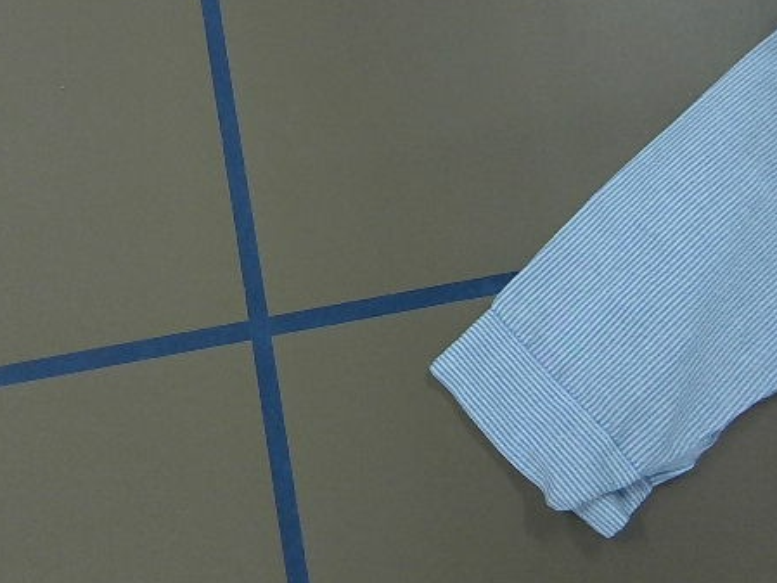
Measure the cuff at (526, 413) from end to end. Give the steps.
Actual size ~ 11.6 cm
Edge pixels: (458, 339), (626, 521)
Size in the image = sqrt((626 - 458)**2 + (521 - 339)**2) = 248 px
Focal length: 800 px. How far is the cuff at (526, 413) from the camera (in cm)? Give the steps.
Distance = focal length * actual size / size in the image = 800 * 11.6 / 248 = 37.4 cm
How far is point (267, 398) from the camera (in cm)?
39.8
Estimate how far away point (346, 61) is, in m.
0.445
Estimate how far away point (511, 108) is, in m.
0.441
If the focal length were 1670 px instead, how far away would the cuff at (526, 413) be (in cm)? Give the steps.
Distance = focal length * actual size / size in the image = 1670 * 11.6 / 248 = 78.1 cm
